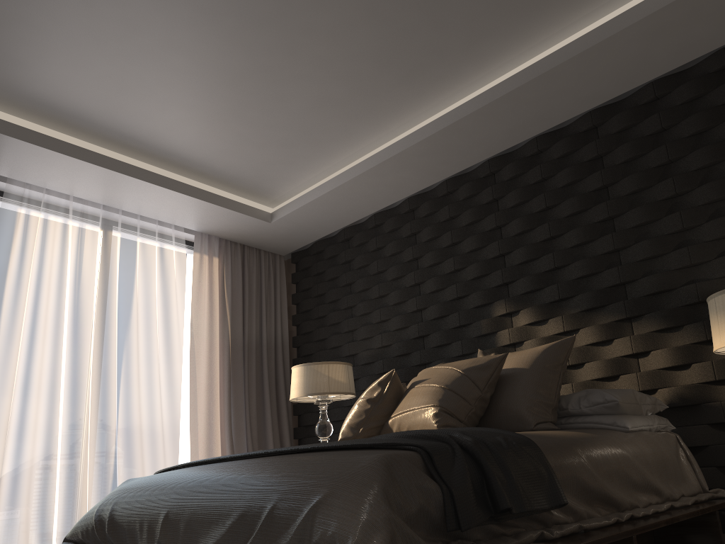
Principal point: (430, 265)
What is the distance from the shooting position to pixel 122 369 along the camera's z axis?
4.46m

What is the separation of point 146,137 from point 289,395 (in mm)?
2538

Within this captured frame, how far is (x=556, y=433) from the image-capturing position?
2.59 meters

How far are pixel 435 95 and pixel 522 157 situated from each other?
73 centimetres

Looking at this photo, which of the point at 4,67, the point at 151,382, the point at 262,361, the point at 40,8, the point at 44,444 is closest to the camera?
the point at 40,8

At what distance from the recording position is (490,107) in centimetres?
369

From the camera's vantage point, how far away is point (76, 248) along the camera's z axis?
4.39 metres

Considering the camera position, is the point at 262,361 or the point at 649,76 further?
the point at 262,361

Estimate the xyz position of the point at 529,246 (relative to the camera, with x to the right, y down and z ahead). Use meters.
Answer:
(0.63, -0.12, 3.95)

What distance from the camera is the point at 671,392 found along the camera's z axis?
3.18m

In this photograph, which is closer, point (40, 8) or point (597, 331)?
point (40, 8)

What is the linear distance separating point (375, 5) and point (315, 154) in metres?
1.58

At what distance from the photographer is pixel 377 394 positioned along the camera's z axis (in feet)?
10.4

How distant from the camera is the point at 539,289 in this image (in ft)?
12.7

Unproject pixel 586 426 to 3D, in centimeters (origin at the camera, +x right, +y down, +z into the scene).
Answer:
(74, 77, 298)

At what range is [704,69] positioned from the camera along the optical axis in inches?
133

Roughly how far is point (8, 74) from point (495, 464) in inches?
129

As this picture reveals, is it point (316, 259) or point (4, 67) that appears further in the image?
point (316, 259)

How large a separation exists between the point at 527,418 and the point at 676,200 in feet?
4.79

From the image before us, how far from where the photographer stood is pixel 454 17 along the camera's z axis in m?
3.18

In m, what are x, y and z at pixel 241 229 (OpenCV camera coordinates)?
(-1.58, -0.31, 5.21)

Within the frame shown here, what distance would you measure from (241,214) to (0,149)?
164 cm

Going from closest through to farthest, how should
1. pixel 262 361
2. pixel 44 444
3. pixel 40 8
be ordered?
pixel 40 8
pixel 44 444
pixel 262 361
